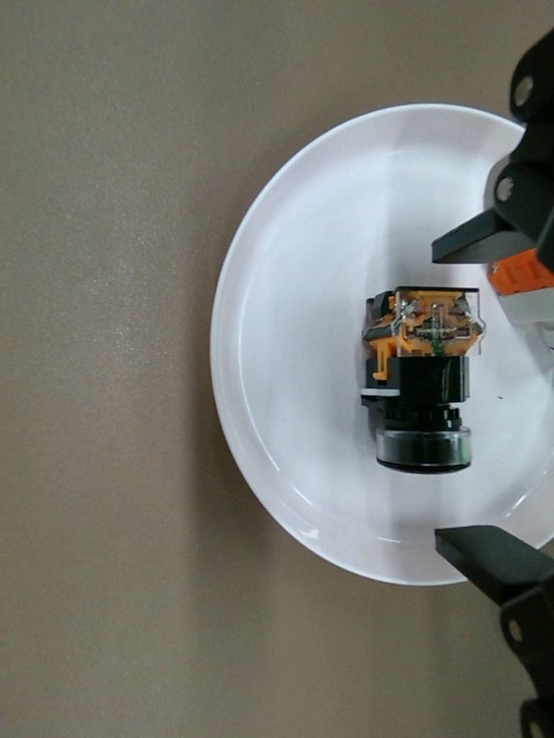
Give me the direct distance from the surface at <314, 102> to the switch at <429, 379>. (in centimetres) Close to 11.9 cm.
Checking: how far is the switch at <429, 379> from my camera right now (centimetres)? It's 15.8 cm away.
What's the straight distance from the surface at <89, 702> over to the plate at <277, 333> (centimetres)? Just about 15.4 cm.
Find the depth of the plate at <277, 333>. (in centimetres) 17.1 cm or so.
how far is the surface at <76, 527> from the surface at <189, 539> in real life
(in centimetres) 4.1 cm
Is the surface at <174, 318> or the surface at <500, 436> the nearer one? The surface at <174, 318>, I think.
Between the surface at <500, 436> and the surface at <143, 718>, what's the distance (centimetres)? About 18.4 cm apart.
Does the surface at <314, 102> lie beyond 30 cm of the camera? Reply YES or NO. NO
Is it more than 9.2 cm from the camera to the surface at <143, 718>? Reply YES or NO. YES
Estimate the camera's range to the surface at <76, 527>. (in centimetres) Roughly 16.2 cm.
